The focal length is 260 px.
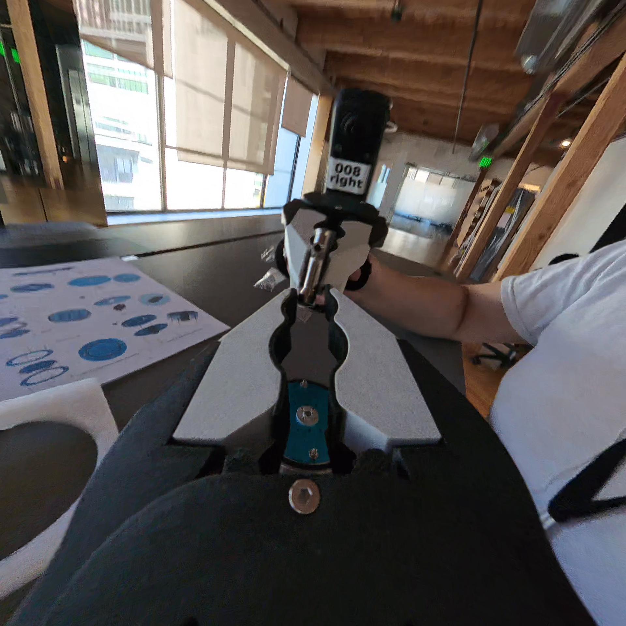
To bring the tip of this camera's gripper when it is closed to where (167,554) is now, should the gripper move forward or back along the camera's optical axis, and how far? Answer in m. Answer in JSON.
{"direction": "back", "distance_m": 0.109}

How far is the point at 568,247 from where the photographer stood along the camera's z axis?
420.2 cm

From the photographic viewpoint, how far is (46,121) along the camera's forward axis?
6.681 ft

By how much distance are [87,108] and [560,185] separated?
12.851ft

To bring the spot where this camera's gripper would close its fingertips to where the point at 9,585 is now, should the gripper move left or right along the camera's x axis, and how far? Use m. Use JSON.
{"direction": "left", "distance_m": 0.144}

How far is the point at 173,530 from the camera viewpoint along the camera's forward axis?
4.6 centimetres

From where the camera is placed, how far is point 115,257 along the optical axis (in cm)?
46.5

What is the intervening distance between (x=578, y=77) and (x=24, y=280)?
5.001m

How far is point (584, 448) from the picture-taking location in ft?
0.726

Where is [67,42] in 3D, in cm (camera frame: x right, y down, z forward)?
(-183.7, -202.5, 196.7)

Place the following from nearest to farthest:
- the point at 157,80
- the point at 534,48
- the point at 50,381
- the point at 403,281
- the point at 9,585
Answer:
the point at 9,585 < the point at 50,381 < the point at 403,281 < the point at 534,48 < the point at 157,80

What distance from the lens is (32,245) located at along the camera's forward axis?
17.21 inches

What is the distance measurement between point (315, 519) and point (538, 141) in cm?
537.2

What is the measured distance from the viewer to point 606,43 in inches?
93.10

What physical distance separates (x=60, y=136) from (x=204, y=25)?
2.579 meters

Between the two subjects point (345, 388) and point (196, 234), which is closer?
point (345, 388)

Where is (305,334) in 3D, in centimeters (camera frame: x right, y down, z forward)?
(-1.1, 3.1, 39.0)

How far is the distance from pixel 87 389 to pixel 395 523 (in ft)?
0.837

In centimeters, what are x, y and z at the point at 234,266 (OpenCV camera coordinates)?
(-16.5, -9.8, 55.2)

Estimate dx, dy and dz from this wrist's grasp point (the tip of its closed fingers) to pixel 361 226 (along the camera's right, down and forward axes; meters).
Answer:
(0.041, -0.056, 0.063)

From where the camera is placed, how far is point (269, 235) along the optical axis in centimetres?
83.3

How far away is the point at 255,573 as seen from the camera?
41 mm

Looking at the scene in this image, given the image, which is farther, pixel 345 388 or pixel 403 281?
pixel 403 281

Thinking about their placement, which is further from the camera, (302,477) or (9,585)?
(9,585)

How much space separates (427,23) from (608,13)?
2.204 metres

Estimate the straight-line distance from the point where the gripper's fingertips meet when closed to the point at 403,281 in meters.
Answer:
0.274

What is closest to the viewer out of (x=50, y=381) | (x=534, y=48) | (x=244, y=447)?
(x=244, y=447)
